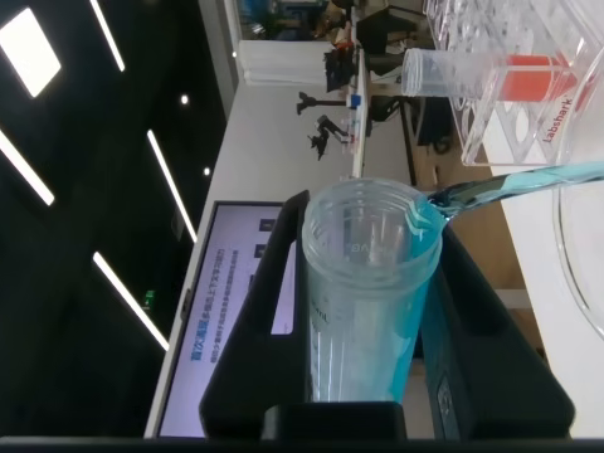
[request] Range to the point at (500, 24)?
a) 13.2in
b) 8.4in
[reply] a)
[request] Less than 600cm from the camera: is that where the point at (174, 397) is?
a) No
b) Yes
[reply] b)
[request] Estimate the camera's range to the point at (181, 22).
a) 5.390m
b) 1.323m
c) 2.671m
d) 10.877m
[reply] a)
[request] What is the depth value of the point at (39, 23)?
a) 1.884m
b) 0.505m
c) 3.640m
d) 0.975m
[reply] c)
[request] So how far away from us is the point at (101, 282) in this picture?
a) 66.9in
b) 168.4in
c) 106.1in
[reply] b)
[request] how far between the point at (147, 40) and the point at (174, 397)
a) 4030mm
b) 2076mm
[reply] a)
